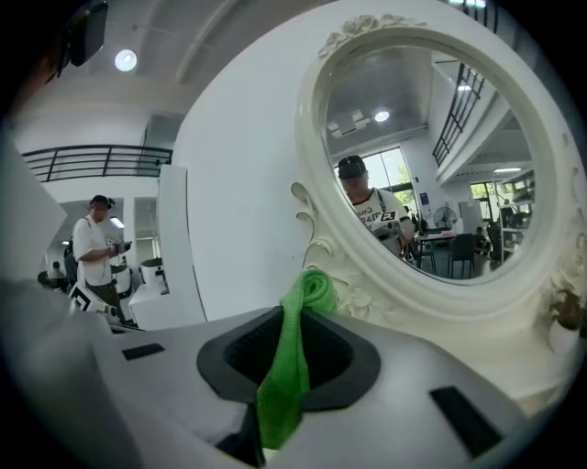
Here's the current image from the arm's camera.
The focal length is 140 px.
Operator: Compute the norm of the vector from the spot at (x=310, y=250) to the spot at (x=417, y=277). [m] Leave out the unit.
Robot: 0.193
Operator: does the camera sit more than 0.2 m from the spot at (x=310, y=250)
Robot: yes
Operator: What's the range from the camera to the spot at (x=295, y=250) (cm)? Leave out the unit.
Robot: 35.6
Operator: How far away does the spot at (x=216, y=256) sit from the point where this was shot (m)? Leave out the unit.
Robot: 0.678
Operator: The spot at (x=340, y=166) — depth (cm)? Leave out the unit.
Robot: 24.1
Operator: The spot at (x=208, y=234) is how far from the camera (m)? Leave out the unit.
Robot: 0.733
